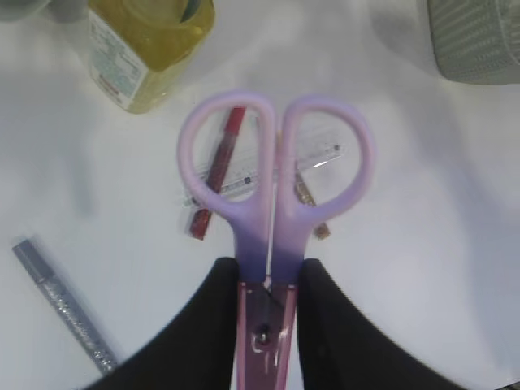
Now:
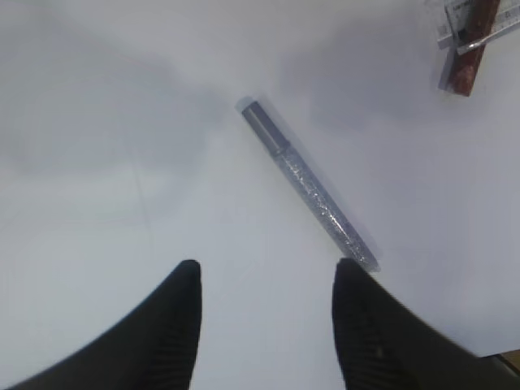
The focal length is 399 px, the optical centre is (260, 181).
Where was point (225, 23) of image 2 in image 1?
[8, 179]
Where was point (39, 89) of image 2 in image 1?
out of view
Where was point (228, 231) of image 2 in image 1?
out of view
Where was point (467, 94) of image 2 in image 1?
[201, 239]
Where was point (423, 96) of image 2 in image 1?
[171, 239]
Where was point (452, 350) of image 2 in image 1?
on the gripper
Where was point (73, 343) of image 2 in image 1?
out of view
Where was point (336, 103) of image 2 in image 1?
[100, 242]
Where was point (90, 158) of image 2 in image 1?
out of view
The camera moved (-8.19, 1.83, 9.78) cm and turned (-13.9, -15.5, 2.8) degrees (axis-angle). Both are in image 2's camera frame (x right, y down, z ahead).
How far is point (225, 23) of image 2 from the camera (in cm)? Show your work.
Same point in image 1: (8, 179)
Lens distortion: small
Corrected for the turn = (8, 179) rotated by (13.9, 15.5, -2.8) degrees = (134, 95)
Disparity in x = 134 - 225 = -91 px
Pixels from centre = 134 - 260 = -126 px
Depth = (focal length × move right - pixels from centre × move ahead) / disparity = (399 × (-8.19) - (-126) × 9.78) / (-91) = (-3267.81 - (-1232.28)) / (-91) = -2035.53 / (-91) = 22.4 cm
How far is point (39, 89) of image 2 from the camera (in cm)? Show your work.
Same point in image 1: out of view, so can't triangulate
Depth ≈ 22.3 cm
